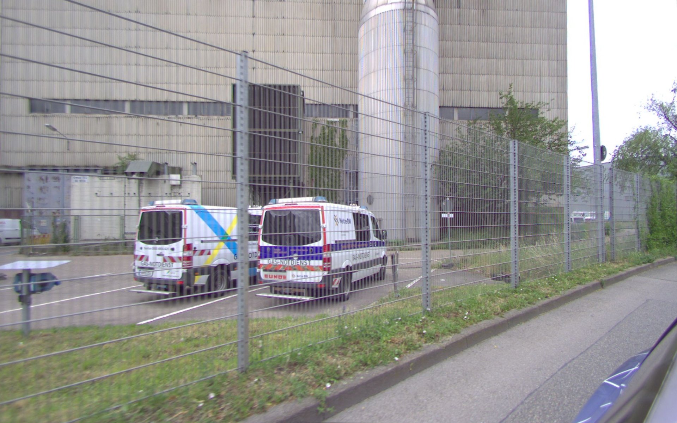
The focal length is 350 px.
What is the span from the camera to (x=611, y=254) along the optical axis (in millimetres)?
9710

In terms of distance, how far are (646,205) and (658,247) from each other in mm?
1344

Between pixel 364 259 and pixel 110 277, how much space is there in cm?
924

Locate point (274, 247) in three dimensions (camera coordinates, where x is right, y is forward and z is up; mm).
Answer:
(-1380, 8154, -904)

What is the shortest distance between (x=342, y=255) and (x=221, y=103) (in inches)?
242

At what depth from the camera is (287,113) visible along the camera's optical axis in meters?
3.07

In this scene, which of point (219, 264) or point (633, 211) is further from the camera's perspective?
point (633, 211)

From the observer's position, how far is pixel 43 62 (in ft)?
6.47

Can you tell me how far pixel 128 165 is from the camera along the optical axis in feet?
81.9

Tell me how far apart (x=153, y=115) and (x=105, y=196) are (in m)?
29.0

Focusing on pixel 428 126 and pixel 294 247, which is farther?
pixel 294 247

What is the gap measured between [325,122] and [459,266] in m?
13.0

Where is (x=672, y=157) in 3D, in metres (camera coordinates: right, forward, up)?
(30.68, 31.66, 4.37)

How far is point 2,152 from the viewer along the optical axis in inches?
1185

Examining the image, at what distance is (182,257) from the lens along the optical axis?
823 cm

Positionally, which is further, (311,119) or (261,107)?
(311,119)

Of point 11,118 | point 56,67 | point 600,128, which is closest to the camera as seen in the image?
point 56,67

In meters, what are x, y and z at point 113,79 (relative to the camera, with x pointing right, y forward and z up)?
(-1.39, 2.21, 0.78)

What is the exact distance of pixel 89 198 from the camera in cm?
2633

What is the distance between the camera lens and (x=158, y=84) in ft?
7.77

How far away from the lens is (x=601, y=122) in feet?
30.9

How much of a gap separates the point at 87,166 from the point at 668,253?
3777 cm

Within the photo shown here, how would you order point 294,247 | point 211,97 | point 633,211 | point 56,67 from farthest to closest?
point 633,211 → point 294,247 → point 211,97 → point 56,67
